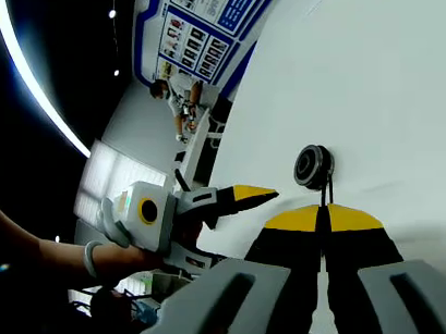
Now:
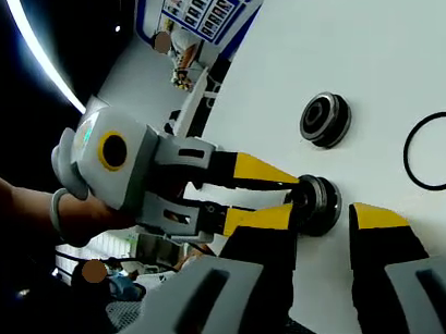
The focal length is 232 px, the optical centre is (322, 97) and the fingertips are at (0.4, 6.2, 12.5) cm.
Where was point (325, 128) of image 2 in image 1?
[313, 175]
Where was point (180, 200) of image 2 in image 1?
[197, 251]
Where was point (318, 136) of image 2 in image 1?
[308, 182]
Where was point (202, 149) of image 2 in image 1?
[209, 192]
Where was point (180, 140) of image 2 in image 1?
[192, 193]
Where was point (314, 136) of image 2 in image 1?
[305, 182]
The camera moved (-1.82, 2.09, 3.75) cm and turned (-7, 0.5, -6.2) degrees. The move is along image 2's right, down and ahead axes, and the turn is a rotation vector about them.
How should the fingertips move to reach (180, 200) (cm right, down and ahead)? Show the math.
Same point in image 1: (197, 251)
Lens distortion: too large to triangulate
Depth by eye ≈ 13.6 cm
Right of the camera ≈ -10.6 cm
Down from the camera ≈ 7.7 cm
Offset = (right, down, depth) - fingertips = (-10.6, 7.7, 13.6) - (0.4, 6.2, 12.5) = (-11.0, 1.5, 1.1) cm
Would closing now pinch that exact spot? no
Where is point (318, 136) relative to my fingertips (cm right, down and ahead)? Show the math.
Same point in image 1: (308, 182)
Lens distortion: too large to triangulate
Depth by eye ≈ 17.0 cm
Right of the camera = (x - centre x) · depth / focal length = (318 - 322) · 17.0 / 232 = -0.3 cm
Down from the camera = (y - centre y) · depth / focal length = (136 - 97) · 17.0 / 232 = 2.9 cm
Offset = (right, down, depth) - fingertips = (-0.3, 2.9, 17.0) - (0.4, 6.2, 12.5) = (-0.7, -3.3, 4.5) cm
Would closing now pinch that exact spot? no
